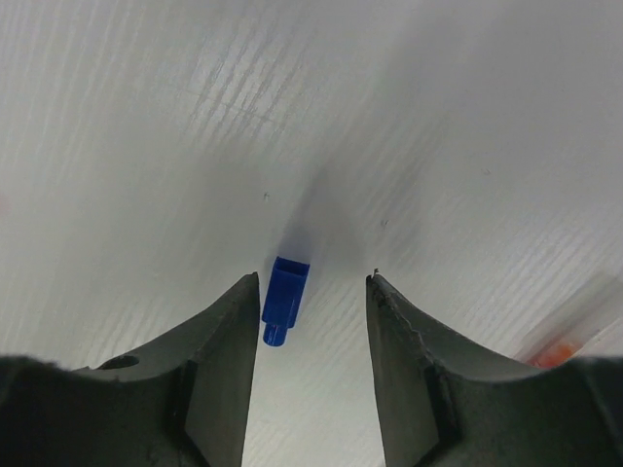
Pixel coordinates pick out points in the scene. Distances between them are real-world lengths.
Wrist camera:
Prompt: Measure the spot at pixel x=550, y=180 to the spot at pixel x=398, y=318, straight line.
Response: 0.08 m

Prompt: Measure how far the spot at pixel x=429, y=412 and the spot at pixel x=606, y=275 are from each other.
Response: 0.13 m

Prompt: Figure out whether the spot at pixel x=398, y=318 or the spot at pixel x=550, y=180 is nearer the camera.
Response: the spot at pixel x=398, y=318

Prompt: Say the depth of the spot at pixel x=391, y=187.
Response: 0.15 m

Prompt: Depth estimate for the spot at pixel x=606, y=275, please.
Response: 0.15 m

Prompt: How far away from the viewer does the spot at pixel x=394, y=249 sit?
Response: 0.15 m

